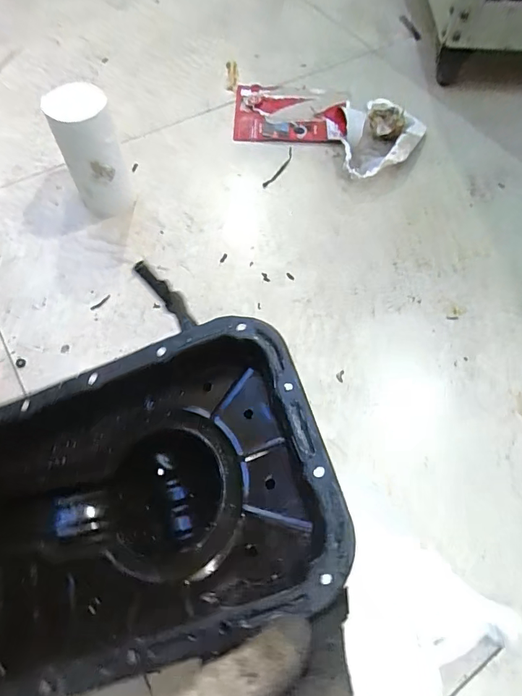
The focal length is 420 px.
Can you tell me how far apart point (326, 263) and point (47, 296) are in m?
0.365

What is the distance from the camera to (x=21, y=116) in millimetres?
686

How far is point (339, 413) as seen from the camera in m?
0.477

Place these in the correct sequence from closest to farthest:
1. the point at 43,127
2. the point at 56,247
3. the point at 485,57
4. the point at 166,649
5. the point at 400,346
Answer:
the point at 166,649 → the point at 400,346 → the point at 56,247 → the point at 43,127 → the point at 485,57

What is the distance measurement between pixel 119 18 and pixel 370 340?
79.7 cm

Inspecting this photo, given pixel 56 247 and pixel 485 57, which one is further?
pixel 485 57

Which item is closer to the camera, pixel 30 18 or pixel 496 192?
pixel 496 192

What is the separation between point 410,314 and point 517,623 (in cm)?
33.6

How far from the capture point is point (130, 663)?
0.252 meters

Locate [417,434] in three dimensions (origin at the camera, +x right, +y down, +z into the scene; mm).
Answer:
(171, 95, 459)

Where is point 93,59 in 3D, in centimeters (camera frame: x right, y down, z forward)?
(-30.3, -52.4, 76.4)

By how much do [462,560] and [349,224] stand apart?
0.435 metres

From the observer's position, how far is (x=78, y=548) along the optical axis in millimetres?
320

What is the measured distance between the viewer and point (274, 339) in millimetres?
309

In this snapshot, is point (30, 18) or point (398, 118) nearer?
point (398, 118)

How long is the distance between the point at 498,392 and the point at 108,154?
1.819 ft

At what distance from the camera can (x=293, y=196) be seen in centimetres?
63.4

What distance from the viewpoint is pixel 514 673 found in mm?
367

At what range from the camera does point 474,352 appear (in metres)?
0.517

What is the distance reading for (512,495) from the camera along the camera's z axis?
1.433ft

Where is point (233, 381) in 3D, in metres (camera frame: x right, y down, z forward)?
(-0.023, 0.027, 0.347)

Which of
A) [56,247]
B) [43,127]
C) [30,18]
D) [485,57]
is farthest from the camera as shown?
[30,18]

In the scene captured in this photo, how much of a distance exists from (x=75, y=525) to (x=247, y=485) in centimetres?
16.4
